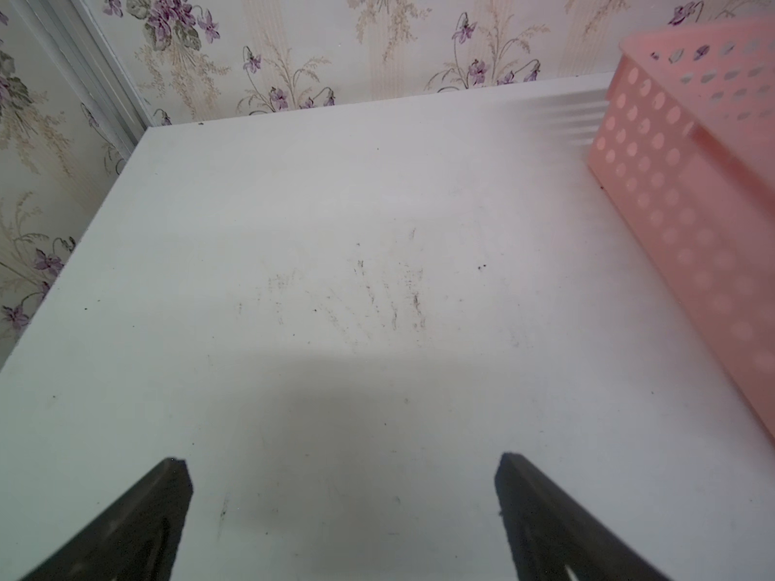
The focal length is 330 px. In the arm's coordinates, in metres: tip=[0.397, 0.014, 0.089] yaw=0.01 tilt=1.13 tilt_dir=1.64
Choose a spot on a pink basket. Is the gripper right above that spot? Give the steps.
Pink basket: at (703, 154)
Spot straight below the gripper: (366, 504)
Gap right in the picture ≈ 0.185 m
Gap up in the picture ≈ 0.134 m
Picture right, in the arm's axes = (cos(yaw), sin(yaw)) = (cos(0.01), sin(0.01)) = (1.000, 0.010)
Picture up, in the arm's axes = (-sin(yaw), cos(yaw)) = (-0.010, 1.000)
Move = gap right × picture right + gap up × picture up = 0.185 × (1.000, 0.010) + 0.134 × (-0.010, 1.000) = (0.184, 0.136) m
Target = tip + move = (0.397, 0.014) + (0.184, 0.136) = (0.581, 0.150) m
Length of the move = √(0.184² + 0.136²) = 0.229 m
Lined up (within 0.02 m)? 0.229 ≥ 0.02, so no
